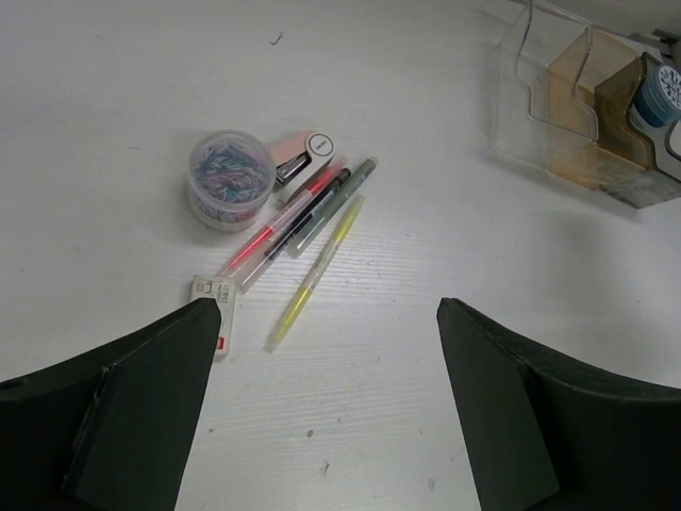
Q: Estimate how far from the lens the surface at x=643, y=205 is. Give it in centimetres. Digits only.
A: 49.3
Q: Is the surface at x=195, y=273 in excess of 70 centimetres from the lens? (yes/no)
A: No.
Q: Give me the depth of the surface at x=261, y=149. Give it in centimetres. Digits only.
A: 29.5
Q: nearer the camera? the surface at x=462, y=490 or the surface at x=372, y=78
A: surface at x=462, y=490
